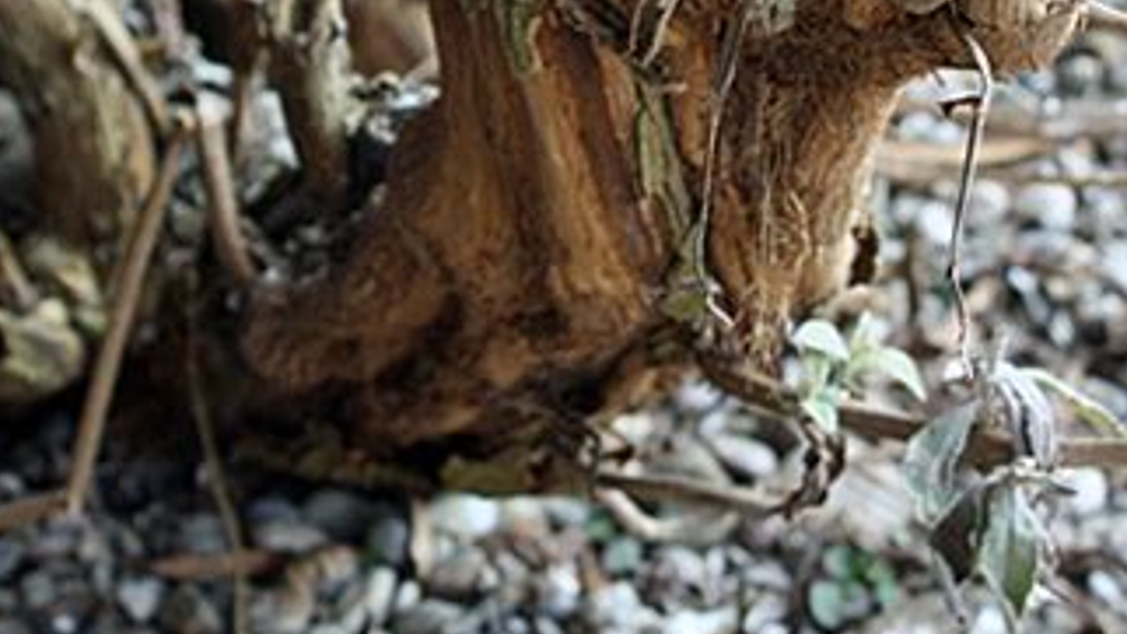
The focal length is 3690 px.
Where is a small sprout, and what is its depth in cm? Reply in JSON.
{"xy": [845, 369], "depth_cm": 91.9}
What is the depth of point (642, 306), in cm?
94.0
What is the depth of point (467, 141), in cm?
92.5
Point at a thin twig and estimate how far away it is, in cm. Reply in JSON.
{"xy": [120, 324], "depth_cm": 104.1}
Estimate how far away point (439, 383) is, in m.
1.01
